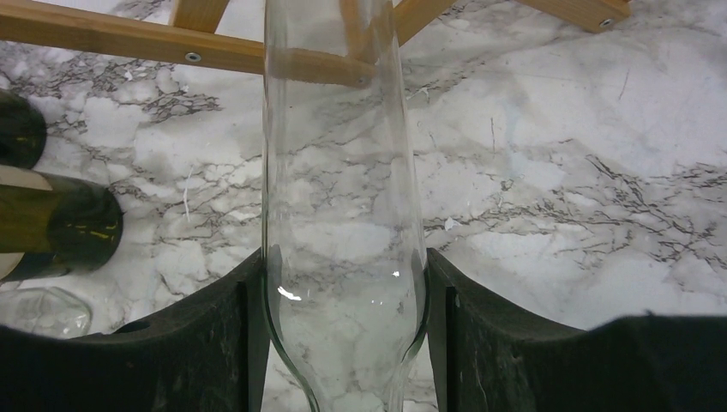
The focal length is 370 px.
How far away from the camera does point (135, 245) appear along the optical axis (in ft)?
0.928

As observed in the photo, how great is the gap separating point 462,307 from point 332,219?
54 mm

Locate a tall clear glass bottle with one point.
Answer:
(344, 171)

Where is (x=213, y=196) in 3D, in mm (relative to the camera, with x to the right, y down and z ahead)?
(-113, -9, 274)

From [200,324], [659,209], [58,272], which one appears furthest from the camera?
[58,272]

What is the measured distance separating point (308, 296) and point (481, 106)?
184mm

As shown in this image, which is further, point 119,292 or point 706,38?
point 119,292

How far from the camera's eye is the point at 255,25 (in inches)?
11.02

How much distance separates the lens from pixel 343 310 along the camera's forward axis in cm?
11.5

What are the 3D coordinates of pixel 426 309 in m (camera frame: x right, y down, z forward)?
(0.021, 0.034, 0.127)

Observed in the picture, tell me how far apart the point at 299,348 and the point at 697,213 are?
239 millimetres

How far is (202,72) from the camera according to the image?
0.939 feet

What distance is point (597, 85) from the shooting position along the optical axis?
0.231m

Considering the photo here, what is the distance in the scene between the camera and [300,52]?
142 mm

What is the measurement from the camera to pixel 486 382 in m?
0.066

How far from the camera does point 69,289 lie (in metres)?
0.291

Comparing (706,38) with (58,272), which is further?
(58,272)
